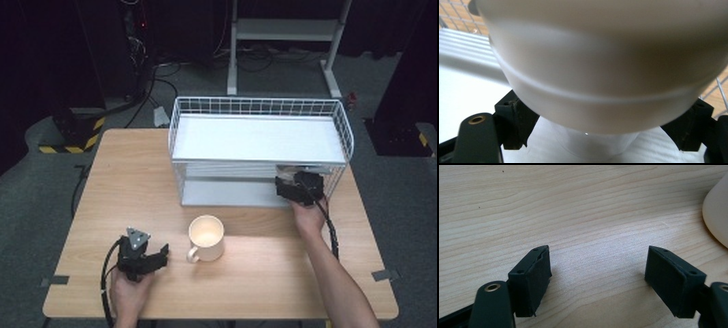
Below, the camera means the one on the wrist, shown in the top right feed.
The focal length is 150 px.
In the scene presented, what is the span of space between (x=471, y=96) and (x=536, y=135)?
0.301 feet

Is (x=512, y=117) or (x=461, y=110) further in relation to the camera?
(x=461, y=110)

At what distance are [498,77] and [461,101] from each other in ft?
0.141

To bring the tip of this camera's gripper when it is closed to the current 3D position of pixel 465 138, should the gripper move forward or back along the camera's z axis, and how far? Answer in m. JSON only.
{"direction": "back", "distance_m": 0.058}

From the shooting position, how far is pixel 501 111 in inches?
2.82

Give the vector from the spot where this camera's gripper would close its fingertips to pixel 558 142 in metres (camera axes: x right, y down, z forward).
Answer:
(-0.030, 0.046, 0.013)

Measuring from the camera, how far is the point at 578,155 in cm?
9.9

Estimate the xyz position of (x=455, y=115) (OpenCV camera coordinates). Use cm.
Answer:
(-12.8, 3.4, 14.6)

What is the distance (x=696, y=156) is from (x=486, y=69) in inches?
8.84

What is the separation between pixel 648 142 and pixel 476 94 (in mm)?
182

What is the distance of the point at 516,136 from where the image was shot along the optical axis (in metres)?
0.076

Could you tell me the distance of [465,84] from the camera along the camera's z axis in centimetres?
17.2

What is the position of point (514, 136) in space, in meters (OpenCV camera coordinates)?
(-0.036, 0.029, 0.076)

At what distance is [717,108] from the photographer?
164 millimetres

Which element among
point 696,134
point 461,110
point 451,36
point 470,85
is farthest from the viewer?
point 451,36

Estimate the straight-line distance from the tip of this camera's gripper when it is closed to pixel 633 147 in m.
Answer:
0.061

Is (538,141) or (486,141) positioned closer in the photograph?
(486,141)

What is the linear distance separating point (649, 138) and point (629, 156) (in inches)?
1.01

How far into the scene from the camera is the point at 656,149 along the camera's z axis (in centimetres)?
12.3

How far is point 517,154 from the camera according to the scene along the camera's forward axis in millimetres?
114

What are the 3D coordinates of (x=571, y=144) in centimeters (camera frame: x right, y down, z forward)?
(-0.8, 4.1, 9.5)

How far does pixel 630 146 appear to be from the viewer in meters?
0.125

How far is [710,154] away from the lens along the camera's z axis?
6.7cm

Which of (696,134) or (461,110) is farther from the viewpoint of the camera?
(461,110)

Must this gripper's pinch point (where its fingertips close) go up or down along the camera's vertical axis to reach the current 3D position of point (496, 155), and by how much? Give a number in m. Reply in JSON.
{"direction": "down", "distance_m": 0.017}

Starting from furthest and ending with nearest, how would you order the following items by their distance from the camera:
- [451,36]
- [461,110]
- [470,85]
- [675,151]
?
[451,36]
[470,85]
[461,110]
[675,151]
